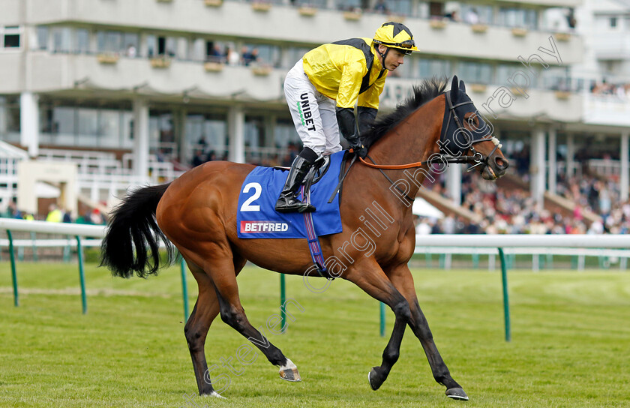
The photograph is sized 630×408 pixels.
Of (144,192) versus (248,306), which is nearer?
(144,192)

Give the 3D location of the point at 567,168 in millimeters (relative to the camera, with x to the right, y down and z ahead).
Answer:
(11179, -1578, 72937)

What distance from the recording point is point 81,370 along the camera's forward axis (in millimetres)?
11289

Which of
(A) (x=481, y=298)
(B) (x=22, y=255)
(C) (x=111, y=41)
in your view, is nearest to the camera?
(A) (x=481, y=298)

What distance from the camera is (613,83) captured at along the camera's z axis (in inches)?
2936

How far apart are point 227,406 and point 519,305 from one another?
52.2ft

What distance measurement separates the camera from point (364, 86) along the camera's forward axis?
10.2 meters

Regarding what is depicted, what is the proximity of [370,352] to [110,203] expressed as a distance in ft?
102

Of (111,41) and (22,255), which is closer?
(22,255)

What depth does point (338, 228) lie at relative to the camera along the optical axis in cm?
975

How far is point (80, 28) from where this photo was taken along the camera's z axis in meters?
53.7

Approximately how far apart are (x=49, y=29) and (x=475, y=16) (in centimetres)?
1928

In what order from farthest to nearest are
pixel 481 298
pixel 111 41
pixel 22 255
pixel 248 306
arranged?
pixel 111 41 → pixel 22 255 → pixel 481 298 → pixel 248 306

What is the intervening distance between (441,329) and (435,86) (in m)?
7.78

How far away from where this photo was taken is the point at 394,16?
63.0m

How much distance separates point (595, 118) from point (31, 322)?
55594 millimetres

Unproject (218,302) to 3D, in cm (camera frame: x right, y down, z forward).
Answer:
(-61, 63, 1045)

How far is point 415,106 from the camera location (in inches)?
408

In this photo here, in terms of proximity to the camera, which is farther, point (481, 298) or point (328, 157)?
point (481, 298)

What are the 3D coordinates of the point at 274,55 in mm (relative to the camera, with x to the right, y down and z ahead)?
(-1496, -5420, 60250)

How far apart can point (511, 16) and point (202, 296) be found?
58979 millimetres

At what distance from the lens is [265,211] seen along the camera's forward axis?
33.2 feet

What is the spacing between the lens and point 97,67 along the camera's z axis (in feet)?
174
